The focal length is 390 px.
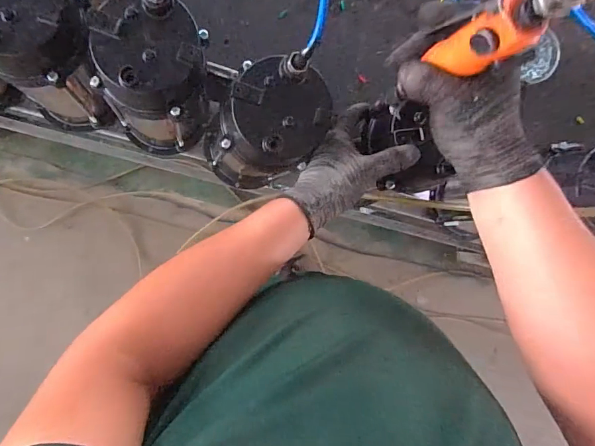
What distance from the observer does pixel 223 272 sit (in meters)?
0.36

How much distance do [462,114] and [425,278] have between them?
1463 millimetres

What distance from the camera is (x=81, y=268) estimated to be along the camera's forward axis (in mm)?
1333

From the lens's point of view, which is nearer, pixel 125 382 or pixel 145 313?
pixel 125 382

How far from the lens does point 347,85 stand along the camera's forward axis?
71.8cm

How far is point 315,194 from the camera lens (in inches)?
17.05

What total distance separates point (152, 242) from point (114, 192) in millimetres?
229

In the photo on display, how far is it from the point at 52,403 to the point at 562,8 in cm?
42.2

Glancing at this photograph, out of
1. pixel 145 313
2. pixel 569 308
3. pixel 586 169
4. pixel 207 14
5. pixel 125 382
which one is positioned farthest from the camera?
pixel 207 14

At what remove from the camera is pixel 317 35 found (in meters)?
0.38

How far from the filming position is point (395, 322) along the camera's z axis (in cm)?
37.7

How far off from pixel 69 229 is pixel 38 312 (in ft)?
1.03

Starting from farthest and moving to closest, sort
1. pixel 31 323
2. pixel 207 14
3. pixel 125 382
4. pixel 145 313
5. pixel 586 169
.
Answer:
pixel 31 323 → pixel 207 14 → pixel 586 169 → pixel 145 313 → pixel 125 382

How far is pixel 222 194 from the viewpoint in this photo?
54.69 inches

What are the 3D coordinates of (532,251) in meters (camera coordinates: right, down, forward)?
(0.195, 0.024, 0.369)

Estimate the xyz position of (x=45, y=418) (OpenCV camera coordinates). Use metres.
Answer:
(-0.170, 0.132, 0.241)

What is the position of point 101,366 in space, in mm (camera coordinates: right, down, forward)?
(-150, 110, 278)

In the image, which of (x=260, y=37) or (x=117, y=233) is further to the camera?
(x=117, y=233)

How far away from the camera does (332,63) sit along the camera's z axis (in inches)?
28.35

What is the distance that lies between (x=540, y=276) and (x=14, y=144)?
1485 millimetres

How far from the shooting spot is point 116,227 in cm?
136.8

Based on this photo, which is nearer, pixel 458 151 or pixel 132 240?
pixel 458 151

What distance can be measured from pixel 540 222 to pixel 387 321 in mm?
153
